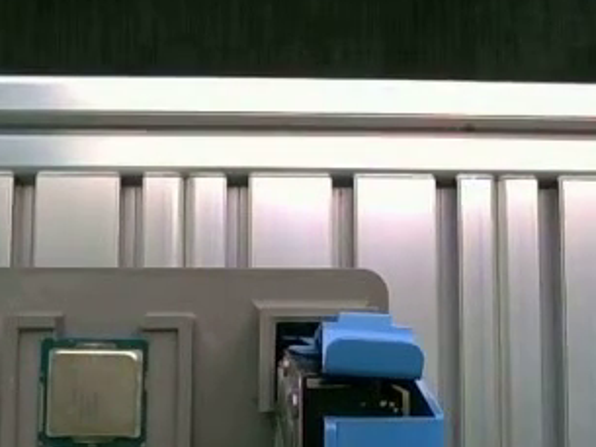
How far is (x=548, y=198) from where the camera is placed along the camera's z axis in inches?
11.88

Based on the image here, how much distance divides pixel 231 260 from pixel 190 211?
24 millimetres

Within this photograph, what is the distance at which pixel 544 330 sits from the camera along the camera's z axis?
0.293 metres

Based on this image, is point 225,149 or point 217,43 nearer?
point 225,149

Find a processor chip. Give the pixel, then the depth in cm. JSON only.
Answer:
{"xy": [94, 395], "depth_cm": 26.0}

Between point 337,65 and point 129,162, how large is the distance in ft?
2.873

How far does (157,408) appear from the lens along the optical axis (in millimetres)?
265

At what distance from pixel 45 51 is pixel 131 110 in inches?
35.16

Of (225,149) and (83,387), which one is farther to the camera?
(225,149)

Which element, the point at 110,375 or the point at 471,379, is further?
the point at 471,379

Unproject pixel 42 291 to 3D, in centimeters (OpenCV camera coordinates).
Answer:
(-9.1, 2.5, 27.5)

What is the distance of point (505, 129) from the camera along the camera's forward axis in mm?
304

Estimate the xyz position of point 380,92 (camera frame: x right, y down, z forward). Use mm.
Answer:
(31, -50, 299)

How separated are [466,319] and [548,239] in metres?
0.046

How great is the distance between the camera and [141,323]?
0.268m

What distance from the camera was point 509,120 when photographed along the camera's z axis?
30.0 centimetres

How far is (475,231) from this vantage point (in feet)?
0.967

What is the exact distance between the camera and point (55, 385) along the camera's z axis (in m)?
0.260
